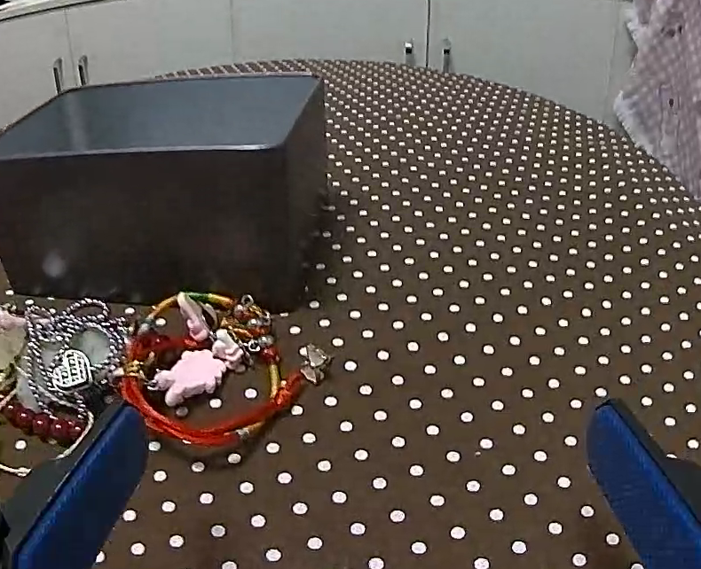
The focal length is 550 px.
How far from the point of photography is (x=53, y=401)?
16.2cm

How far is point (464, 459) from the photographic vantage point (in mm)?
155

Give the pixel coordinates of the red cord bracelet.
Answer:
[209,411]

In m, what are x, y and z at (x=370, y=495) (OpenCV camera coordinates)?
(0.005, 0.060, 0.147)

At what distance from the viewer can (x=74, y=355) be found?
0.531 ft

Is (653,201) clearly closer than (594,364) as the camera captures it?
No

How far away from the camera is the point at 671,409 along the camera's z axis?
16.2cm

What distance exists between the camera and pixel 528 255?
9.34 inches

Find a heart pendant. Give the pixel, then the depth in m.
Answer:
(72, 367), 0.160 m

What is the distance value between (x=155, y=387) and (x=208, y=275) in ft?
0.167

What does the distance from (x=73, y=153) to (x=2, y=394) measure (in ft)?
0.297

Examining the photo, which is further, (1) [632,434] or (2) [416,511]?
(2) [416,511]

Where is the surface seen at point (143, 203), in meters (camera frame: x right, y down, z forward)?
(-0.074, -0.028, 0.186)

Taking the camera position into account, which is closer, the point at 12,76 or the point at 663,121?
the point at 663,121

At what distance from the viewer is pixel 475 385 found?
0.179 meters

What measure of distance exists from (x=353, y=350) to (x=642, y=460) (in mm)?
121

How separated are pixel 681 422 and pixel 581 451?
4.0 centimetres

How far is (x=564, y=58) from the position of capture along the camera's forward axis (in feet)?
3.060

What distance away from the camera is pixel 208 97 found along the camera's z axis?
22.1 cm

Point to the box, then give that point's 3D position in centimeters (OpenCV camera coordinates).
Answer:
[156,198], at (-6.9, -3.0, 18.4)

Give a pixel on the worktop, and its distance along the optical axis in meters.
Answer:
(458,340), 0.196 meters
